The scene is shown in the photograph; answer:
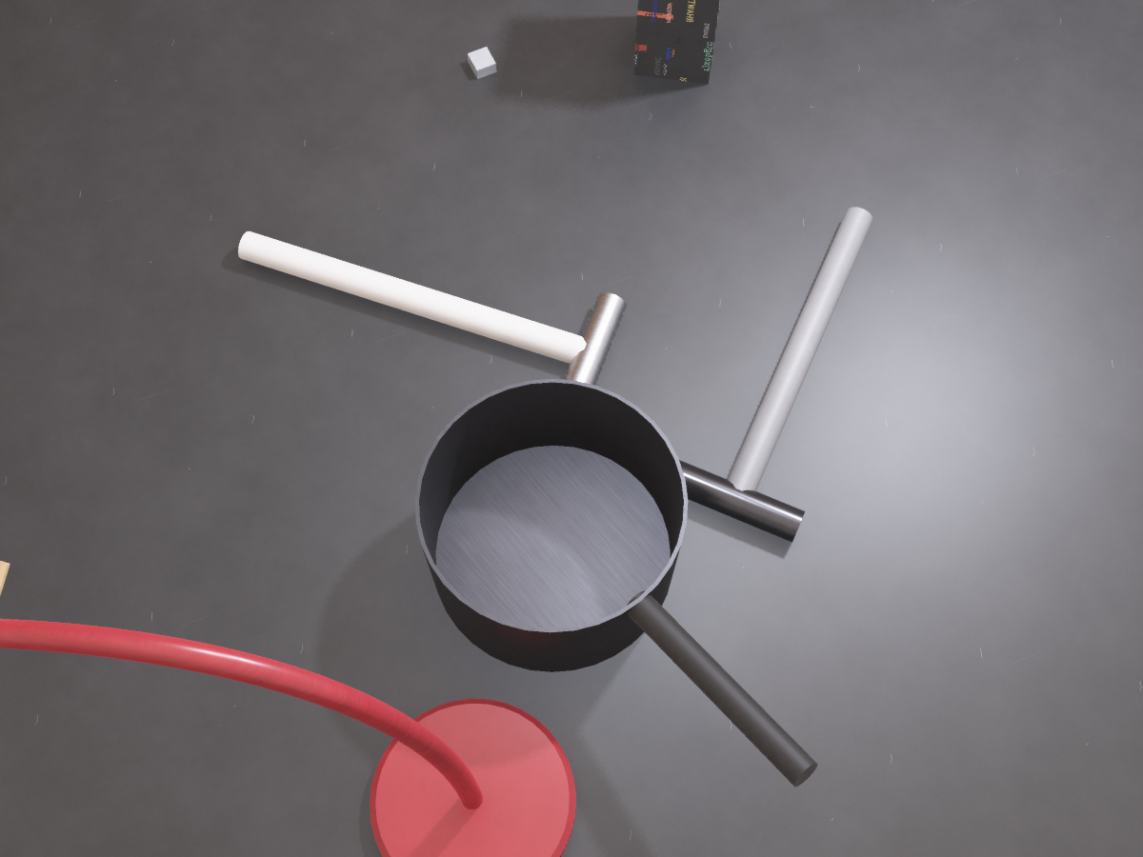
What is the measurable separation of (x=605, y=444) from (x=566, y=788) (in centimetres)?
27.6

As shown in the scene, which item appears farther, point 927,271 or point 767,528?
point 927,271

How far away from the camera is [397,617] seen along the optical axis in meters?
1.152

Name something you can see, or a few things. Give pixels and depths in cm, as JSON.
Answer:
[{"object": "hammer", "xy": [782, 398], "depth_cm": 120.5}, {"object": "block", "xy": [482, 63], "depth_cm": 136.4}]

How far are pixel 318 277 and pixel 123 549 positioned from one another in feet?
0.925

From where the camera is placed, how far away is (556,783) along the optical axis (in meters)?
1.080

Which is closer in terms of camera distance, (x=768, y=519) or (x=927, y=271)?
(x=768, y=519)

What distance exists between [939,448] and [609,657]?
1.081 ft

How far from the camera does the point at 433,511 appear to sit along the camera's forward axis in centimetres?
114.3

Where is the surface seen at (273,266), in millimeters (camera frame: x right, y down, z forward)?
(-259, -141, 1269)

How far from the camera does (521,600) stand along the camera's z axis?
1.154 metres

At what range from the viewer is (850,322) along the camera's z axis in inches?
49.77

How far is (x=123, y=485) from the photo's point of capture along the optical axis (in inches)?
47.21

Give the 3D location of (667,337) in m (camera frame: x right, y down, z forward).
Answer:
(0.082, -0.078, 1.258)

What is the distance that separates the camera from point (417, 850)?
1060 millimetres

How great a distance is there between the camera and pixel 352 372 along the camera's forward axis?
1.243 m

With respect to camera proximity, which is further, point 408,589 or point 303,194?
point 303,194

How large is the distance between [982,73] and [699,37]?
11.02 inches
